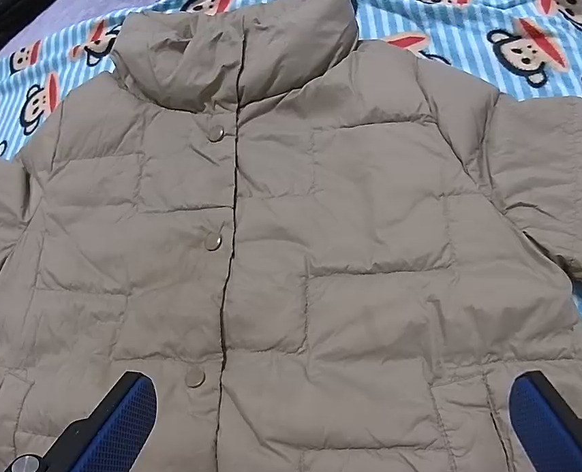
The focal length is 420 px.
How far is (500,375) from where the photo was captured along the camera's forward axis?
235mm

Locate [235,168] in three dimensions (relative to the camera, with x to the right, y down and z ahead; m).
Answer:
(-0.046, -0.056, 0.341)

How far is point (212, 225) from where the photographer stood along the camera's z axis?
0.324m

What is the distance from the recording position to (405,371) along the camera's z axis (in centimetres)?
24.6

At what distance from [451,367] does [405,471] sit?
0.073 meters

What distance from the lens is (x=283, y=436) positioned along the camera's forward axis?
23.3 cm

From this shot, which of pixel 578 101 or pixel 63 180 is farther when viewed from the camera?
pixel 63 180

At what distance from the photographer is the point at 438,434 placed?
0.223 m

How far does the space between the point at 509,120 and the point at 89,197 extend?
36.6cm

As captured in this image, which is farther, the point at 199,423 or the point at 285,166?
the point at 285,166

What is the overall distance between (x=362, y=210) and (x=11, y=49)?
650mm

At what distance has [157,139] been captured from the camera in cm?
36.1

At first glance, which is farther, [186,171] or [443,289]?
[186,171]

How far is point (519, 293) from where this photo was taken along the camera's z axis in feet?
0.804

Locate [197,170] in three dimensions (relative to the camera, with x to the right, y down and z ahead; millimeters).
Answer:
(-80, -56, 347)

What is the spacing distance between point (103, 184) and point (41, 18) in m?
0.461

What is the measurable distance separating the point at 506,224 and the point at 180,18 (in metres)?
0.364

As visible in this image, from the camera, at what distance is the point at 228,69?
1.152ft

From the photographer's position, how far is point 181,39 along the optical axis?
353mm

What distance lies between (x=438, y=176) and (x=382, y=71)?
4.32 inches

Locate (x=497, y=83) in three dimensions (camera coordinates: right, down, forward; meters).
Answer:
(0.196, -0.151, 0.349)
